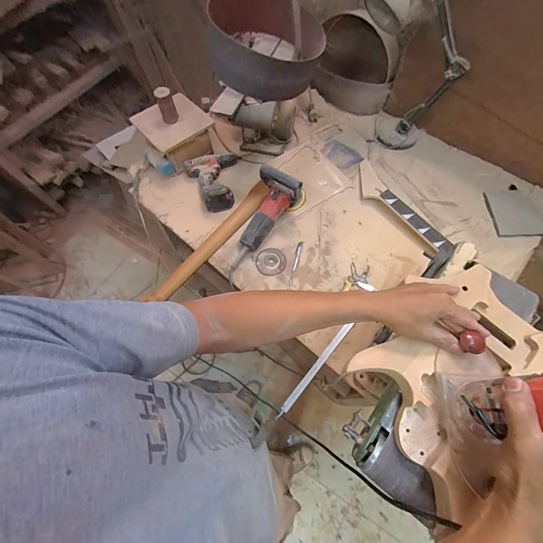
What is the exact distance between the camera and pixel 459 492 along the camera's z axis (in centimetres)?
34.4

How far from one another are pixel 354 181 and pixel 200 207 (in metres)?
0.51

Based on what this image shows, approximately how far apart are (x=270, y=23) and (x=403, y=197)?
660 millimetres

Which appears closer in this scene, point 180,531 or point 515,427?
point 180,531

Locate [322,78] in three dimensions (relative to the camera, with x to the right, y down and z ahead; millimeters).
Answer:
(184, -701, 1018)

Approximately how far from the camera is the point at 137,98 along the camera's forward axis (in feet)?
6.23

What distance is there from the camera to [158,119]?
888 millimetres

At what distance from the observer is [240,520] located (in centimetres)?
32.9

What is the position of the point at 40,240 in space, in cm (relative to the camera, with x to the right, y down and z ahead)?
(-122.3, -16.2, 148.4)

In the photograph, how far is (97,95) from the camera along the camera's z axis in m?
1.60

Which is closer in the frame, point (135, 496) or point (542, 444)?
point (135, 496)

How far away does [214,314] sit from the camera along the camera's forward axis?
355mm

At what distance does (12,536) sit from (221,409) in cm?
32.7

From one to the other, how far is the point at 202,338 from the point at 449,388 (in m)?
0.34

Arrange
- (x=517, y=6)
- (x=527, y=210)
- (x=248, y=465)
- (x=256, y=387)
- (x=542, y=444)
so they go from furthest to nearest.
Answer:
(x=256, y=387) > (x=527, y=210) > (x=517, y=6) > (x=248, y=465) > (x=542, y=444)

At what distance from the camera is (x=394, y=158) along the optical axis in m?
0.96

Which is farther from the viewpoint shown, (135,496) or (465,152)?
(465,152)

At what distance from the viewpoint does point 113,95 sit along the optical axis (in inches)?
75.41

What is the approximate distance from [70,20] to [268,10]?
111.9 centimetres

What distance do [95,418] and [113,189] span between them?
1.76m

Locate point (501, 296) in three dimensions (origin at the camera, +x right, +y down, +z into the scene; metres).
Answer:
(0.397, 0.043, 0.482)

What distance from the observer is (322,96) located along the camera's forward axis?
3.404 feet

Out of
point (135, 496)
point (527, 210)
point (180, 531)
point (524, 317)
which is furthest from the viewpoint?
point (527, 210)
